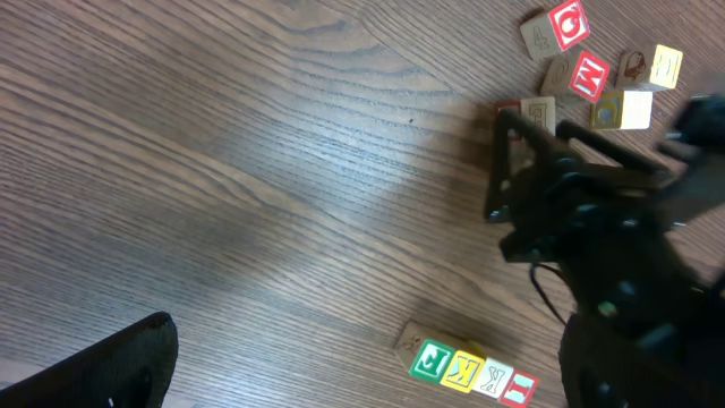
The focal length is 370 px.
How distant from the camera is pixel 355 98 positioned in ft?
0.844

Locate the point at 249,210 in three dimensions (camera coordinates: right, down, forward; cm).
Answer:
(-7.7, 0.3, 24.7)

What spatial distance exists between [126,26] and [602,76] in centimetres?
32.8

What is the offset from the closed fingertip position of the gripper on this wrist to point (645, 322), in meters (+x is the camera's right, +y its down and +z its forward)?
(0.131, 0.021, 0.073)

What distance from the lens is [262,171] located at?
0.807ft

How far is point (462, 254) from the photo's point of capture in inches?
11.86

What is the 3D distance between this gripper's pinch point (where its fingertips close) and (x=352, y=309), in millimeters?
190

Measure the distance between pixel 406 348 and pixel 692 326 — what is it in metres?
0.178

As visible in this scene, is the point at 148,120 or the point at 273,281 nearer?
the point at 148,120

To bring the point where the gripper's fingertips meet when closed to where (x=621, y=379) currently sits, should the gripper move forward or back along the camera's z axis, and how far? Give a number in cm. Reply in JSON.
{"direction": "back", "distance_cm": 2.3}

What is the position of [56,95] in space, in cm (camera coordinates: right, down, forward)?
(-17.5, -6.2, 20.7)

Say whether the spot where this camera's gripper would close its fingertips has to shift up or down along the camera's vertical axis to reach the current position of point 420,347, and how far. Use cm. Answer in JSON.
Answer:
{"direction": "down", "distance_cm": 7.0}

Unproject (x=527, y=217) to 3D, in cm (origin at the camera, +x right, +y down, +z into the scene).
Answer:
(9.2, 0.7, 20.8)

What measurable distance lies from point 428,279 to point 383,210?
70 mm

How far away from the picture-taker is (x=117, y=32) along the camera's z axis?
0.693ft

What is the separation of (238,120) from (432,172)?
144 mm

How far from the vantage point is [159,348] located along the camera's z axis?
0.086 m

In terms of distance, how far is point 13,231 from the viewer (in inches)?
8.27

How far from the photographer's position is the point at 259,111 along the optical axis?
0.788 feet

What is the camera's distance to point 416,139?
0.903 feet

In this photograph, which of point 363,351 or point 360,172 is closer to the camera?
point 360,172

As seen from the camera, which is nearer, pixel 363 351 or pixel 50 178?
pixel 50 178

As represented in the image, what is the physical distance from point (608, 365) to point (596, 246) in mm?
138

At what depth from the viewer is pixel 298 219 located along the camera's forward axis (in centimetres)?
25.8

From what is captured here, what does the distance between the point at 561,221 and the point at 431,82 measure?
140mm
